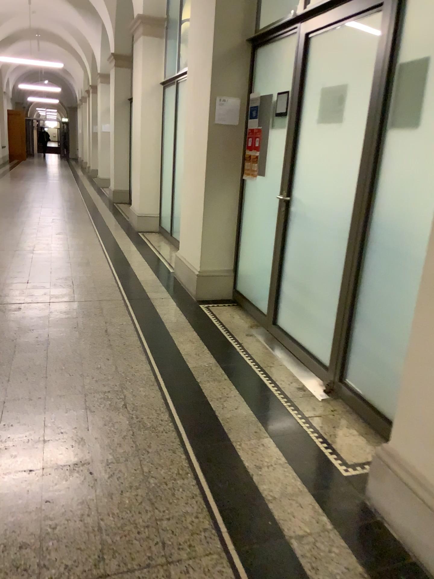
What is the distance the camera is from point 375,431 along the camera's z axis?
94.6 inches

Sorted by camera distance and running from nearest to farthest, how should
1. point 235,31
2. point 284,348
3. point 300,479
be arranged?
point 300,479, point 284,348, point 235,31

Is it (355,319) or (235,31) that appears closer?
(355,319)

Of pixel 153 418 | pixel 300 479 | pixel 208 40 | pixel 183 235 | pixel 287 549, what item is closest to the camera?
pixel 287 549

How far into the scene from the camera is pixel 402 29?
2.24 meters

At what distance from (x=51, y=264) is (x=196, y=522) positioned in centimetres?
378

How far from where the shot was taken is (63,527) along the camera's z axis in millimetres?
1697

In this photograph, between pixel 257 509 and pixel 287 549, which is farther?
pixel 257 509

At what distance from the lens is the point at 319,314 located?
9.97 ft

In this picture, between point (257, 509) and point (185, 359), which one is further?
point (185, 359)

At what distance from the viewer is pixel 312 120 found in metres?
3.12

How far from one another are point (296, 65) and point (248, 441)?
2381mm

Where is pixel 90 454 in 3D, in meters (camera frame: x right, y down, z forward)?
(-0.55, 0.75, 2.10)

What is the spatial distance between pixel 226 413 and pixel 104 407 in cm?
63

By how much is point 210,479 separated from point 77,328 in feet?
6.04

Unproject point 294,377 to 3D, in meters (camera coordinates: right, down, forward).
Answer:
(0.48, 0.58, 2.95)

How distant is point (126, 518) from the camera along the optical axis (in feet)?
5.77

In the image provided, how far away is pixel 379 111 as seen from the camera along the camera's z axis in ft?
7.95

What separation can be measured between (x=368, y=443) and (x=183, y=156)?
126 inches

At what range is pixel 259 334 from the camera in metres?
3.58

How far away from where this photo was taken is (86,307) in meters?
3.89

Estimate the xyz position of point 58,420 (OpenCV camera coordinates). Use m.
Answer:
(-0.76, 0.67, 2.33)

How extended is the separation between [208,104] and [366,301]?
2362 millimetres
